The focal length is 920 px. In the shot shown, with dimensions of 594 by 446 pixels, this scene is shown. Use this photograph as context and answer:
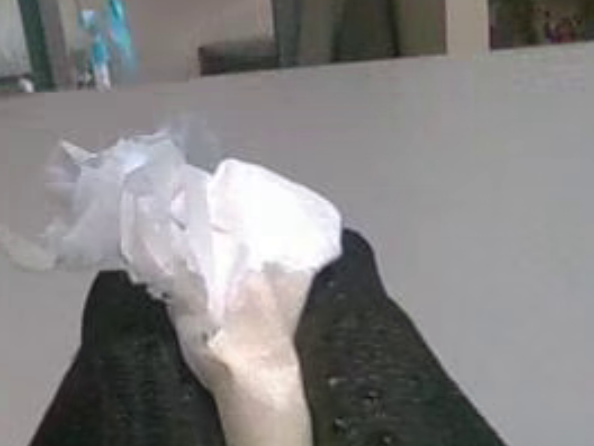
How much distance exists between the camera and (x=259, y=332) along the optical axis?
0.238ft

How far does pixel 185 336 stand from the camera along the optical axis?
0.071 m

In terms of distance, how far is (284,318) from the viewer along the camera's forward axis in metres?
0.074

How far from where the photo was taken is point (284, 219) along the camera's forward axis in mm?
83

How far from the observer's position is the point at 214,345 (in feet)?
0.231

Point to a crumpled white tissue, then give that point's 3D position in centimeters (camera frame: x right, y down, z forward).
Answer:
(187, 226), at (-1.0, 0.0, 7.9)

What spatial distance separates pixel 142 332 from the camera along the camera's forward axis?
0.071m

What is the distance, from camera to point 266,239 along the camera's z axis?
0.263 feet

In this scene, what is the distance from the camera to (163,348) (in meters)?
0.070
